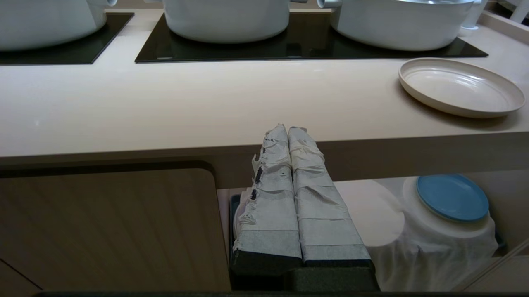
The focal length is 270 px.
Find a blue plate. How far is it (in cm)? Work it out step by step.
Location: (451, 194)
Edge pixels: (420, 198), (486, 198)
Apparent size = 486 - 420 = 66 px
Real size ≈ 19.2 cm
Distance = focal length × real size / apparent size = 270 × 19.2 / 66 = 78.5 cm
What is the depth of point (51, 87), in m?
0.483
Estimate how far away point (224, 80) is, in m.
0.511
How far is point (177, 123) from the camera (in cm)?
40.7
